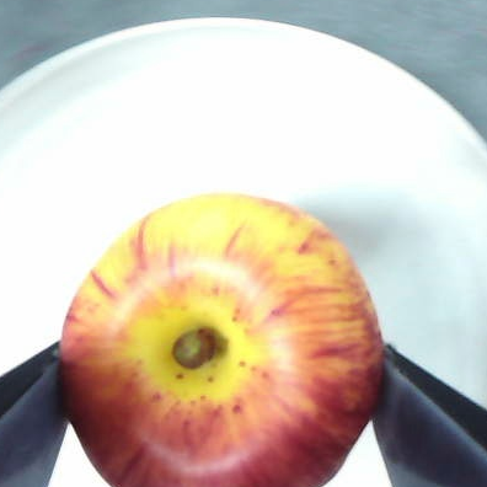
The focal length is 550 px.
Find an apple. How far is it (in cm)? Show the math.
Location: (224, 348)
Opposite edges: (62, 380), (377, 329)
Size in pixels = √((377 − 62)² + (380 − 329)²) = 319 px
Actual size ≈ 6.4 cm
Depth = focal length × actual size ÷ size in pixels = 550 × 6.4 ÷ 319 = 11.0 cm
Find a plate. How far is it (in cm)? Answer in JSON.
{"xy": [153, 114], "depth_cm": 18.7}
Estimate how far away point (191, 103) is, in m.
0.19
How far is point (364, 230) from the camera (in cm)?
18.6
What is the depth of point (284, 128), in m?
0.19
